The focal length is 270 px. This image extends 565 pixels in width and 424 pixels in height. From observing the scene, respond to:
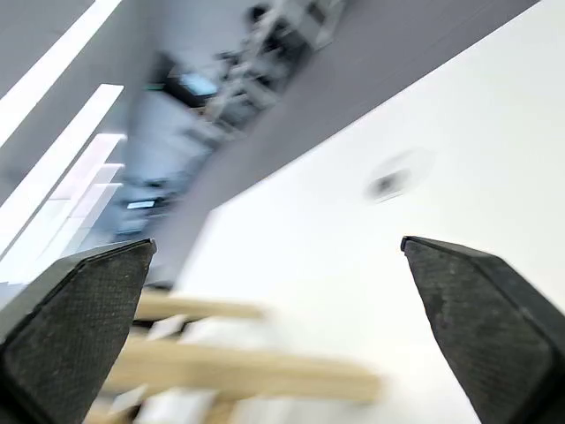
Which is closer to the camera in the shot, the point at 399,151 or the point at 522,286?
the point at 522,286

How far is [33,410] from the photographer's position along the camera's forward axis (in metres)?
0.048

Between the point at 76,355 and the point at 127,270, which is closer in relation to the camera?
the point at 76,355

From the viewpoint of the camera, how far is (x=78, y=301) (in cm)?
6.2

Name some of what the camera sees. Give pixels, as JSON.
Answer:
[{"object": "stool", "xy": [255, 371]}]

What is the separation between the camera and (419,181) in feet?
0.911

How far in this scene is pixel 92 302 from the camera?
67 millimetres

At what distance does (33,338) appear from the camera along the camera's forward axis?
5.0 centimetres

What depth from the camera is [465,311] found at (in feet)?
0.218

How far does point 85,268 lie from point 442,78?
1.294 ft

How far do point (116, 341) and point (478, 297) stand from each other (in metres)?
0.094

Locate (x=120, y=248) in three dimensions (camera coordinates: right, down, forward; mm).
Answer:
(-48, 6, 80)

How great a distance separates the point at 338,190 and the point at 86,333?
35.8cm

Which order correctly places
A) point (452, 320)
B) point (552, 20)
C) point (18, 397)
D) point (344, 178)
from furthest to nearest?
point (344, 178) → point (552, 20) → point (452, 320) → point (18, 397)

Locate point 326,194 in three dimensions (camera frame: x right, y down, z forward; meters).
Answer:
(0.070, -0.052, 0.409)

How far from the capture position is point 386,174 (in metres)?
0.322

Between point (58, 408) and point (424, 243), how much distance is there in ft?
0.336

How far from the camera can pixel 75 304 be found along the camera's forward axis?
0.201ft
